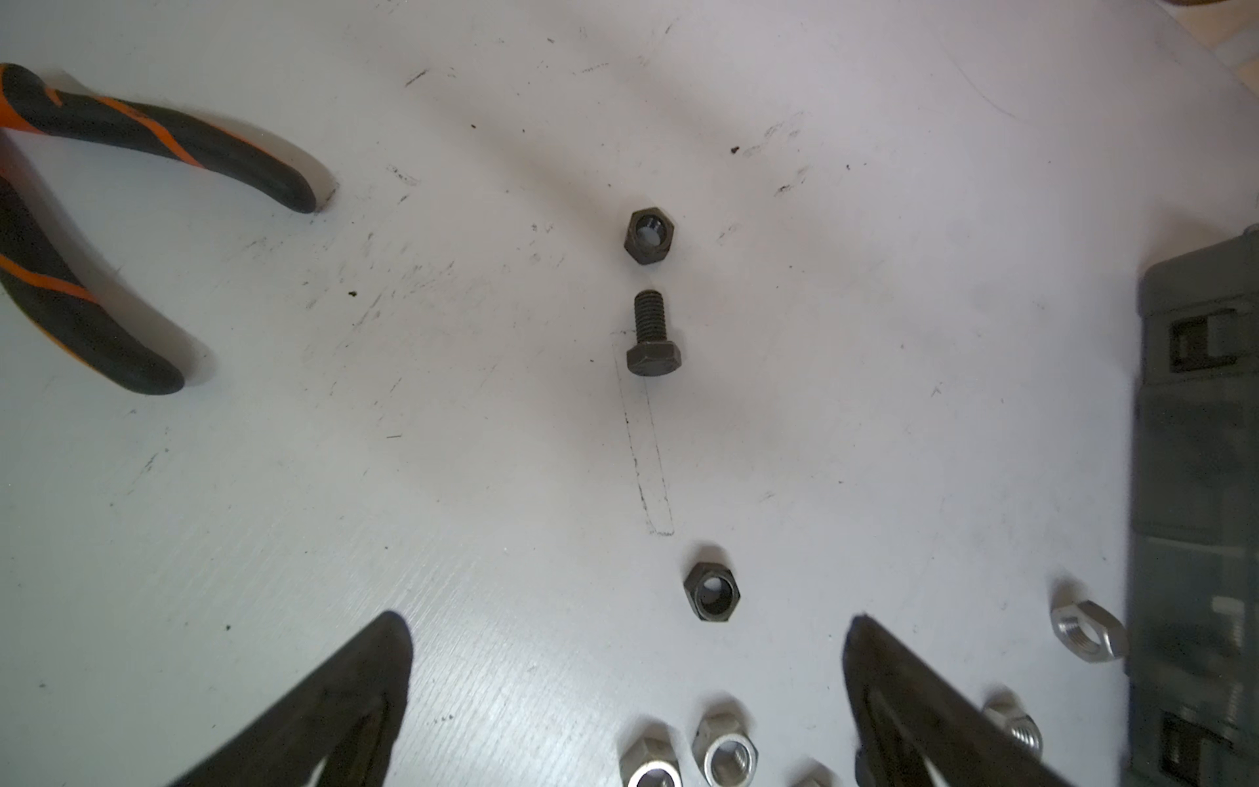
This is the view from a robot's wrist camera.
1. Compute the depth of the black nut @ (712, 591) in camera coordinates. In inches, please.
~7.8 in
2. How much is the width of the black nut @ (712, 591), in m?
~0.024 m
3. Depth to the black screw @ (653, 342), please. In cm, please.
~18.7 cm
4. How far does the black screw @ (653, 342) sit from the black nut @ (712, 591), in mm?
~107 mm
